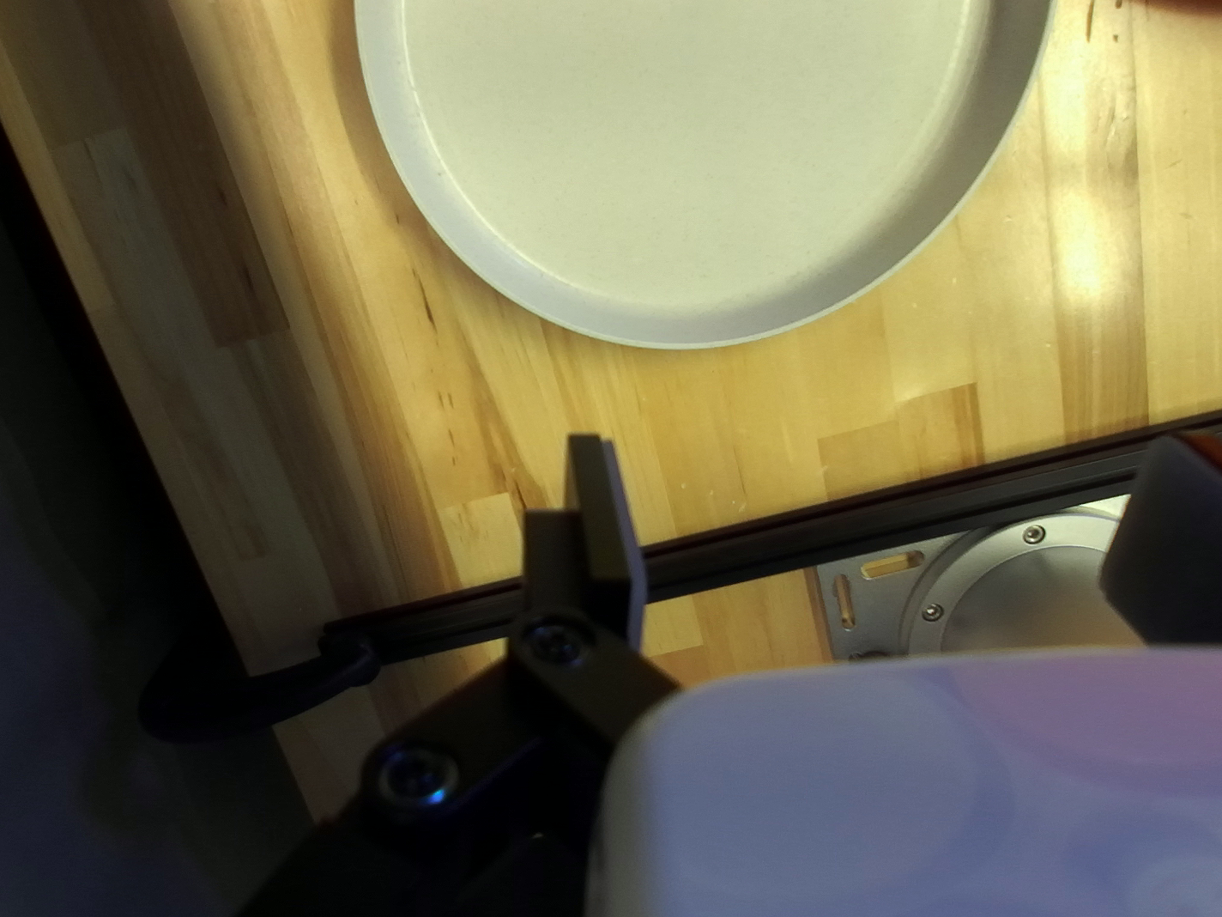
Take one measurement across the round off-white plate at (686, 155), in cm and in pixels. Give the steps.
True size ≈ 22.3 cm
Opposite edges: (397, 168), (984, 168)
Size in pixels = 984 − 397 = 587 px
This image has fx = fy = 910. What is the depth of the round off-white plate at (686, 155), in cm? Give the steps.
Depth = focal length × true size / size in pixels = 910 × 22.3 / 587 = 34.6 cm
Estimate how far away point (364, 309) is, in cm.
39.1
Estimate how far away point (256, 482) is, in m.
0.422
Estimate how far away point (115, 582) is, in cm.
52.5
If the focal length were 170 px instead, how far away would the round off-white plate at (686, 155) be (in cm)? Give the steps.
Depth = focal length × true size / size in pixels = 170 × 22.3 / 587 = 6.5 cm
